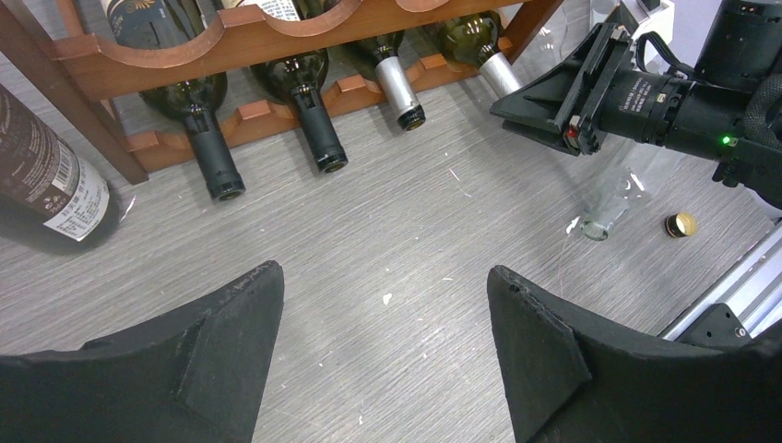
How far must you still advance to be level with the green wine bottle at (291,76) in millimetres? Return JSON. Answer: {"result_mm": 248}
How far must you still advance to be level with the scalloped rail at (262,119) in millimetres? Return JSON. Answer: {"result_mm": 221}
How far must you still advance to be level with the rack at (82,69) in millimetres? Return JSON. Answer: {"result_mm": 132}
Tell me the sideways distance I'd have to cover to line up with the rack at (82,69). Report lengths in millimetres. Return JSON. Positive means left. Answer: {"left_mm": 175}
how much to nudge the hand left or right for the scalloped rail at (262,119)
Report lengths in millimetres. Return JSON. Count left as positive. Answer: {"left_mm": 114}
